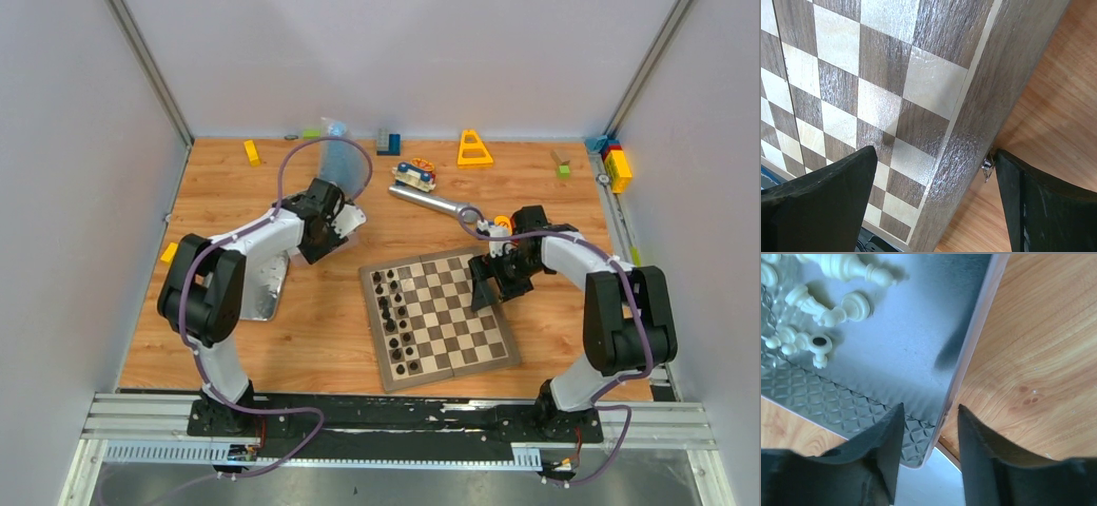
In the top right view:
[request] Along the viewing direction, how far away is point (1042, 126)? Round it. Say it as you would aloud.
[reply] Thirteen centimetres
[request] Tell me if the squares at (855, 94) is nearer to the camera than 6.4 centimetres. Yes or no?
[reply] No
[request] Judging from the image, how far is point (860, 42) from the squares at (855, 94)? Round it. Say it as you would aloud.
[reply] Three centimetres
[request] Which is further into the scene, point (860, 42) or point (1087, 88)?
[reply] Point (860, 42)
[request] Of point (971, 54) and point (836, 132), which has the smaller depth?
[reply] Point (971, 54)
[request] Which is the far one, point (1075, 95) or point (899, 150)?
[reply] Point (899, 150)
[request] Length of the straight line joining point (1042, 126) and point (971, 54)? Round it. Say it as you would aloud.
[reply] Six centimetres
[request] Please estimate how far point (836, 132) lies from point (1075, 95). Round it. Say it as you would aloud.
[reply] Sixteen centimetres
